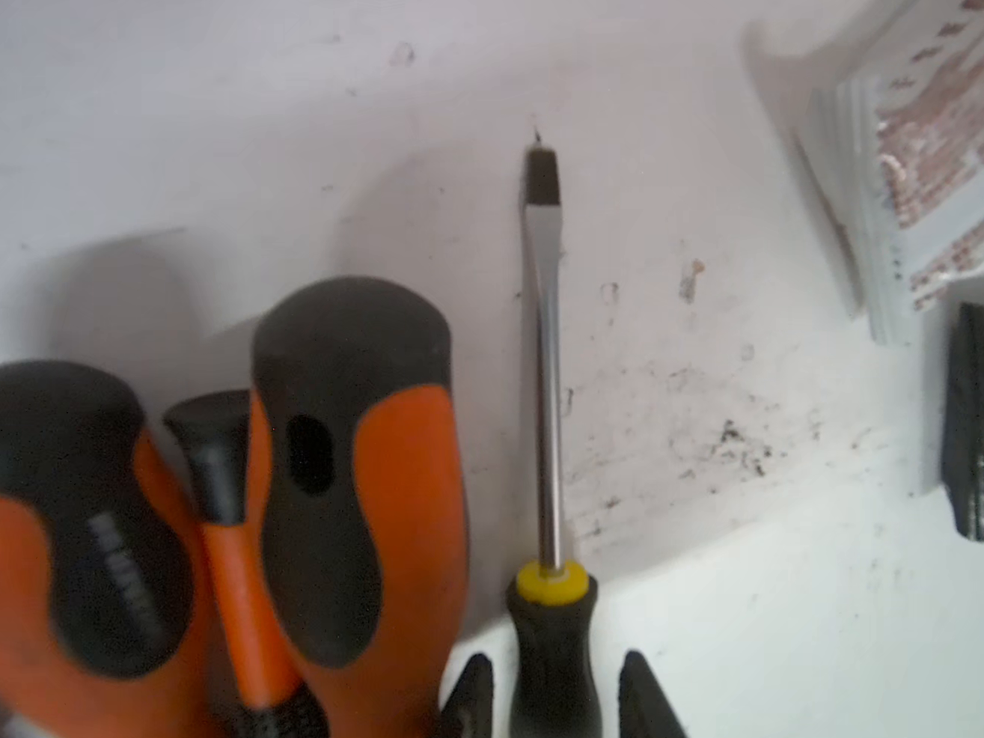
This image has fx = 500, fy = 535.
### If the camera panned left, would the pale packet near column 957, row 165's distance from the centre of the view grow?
yes

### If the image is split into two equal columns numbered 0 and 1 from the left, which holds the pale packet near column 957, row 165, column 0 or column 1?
column 1

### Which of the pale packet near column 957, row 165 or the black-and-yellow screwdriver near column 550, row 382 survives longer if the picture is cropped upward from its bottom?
the pale packet

